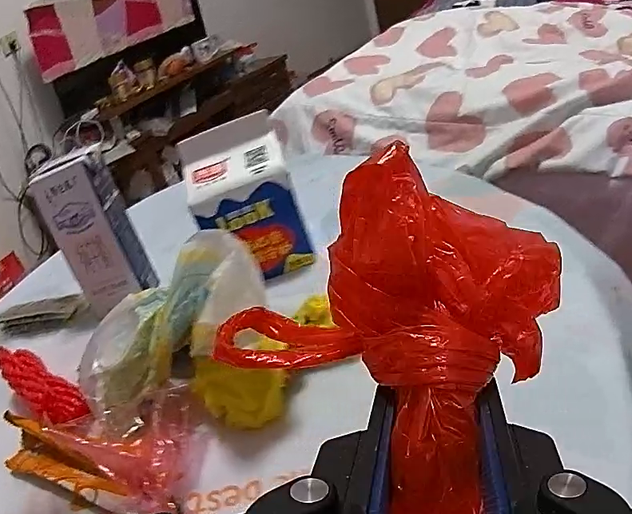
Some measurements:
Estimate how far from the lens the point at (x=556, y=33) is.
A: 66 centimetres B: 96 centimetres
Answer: B: 96 centimetres
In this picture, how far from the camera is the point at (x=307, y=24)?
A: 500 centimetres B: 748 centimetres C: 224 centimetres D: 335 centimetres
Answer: D: 335 centimetres
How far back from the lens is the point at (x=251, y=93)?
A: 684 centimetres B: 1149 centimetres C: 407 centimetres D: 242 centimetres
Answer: D: 242 centimetres
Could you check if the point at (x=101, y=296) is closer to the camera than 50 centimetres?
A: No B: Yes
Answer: B: Yes
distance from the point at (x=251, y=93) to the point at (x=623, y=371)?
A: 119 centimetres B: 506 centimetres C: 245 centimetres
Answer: C: 245 centimetres
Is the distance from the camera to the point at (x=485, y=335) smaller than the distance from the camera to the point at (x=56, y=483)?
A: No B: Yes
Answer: B: Yes
